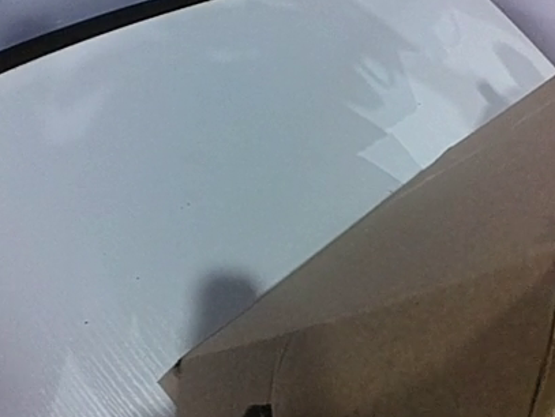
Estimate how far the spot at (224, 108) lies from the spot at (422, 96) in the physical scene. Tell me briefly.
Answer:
Around 224 mm.
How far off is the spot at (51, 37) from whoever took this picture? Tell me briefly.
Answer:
337 mm or so.
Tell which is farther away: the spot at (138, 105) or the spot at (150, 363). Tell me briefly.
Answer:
The spot at (138, 105), I'd say.
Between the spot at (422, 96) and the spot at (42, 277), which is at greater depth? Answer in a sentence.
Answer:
The spot at (422, 96) is further.
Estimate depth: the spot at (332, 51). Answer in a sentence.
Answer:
I'd estimate 438 mm.
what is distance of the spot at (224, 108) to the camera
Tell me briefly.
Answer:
352 mm, roughly.
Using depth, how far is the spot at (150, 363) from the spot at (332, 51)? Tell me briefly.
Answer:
Close to 331 mm.
